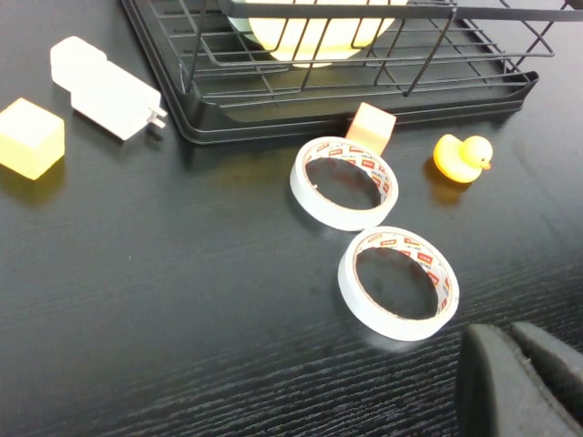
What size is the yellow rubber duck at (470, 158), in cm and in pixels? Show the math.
Actual size ≈ 5.3 cm
Opposite edges: (433, 157), (490, 160)
Size in the image = √((490 − 433)² + (160 − 157)²) = 57 px
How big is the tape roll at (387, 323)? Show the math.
Actual size ≈ 9.2 cm
Opposite edges: (347, 250), (450, 319)
Size in the image = √((450 − 347)² + (319 − 250)²) = 124 px
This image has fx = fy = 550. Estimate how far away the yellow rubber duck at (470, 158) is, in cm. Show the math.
Depth = focal length × actual size ÷ size in the image = 550 × 5.3 ÷ 57 = 51.1 cm
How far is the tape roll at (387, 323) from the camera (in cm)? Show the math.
Depth = focal length × actual size ÷ size in the image = 550 × 9.2 ÷ 124 = 40.8 cm
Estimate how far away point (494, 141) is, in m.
0.608
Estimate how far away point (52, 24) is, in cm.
52.7
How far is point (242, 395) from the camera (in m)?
0.348
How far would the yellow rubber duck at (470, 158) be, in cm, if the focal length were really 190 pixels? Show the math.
Depth = focal length × actual size ÷ size in the image = 190 × 5.3 ÷ 57 = 17.7 cm
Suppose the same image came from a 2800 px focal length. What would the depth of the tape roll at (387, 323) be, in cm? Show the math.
Depth = focal length × actual size ÷ size in the image = 2800 × 9.2 ÷ 124 = 207.7 cm
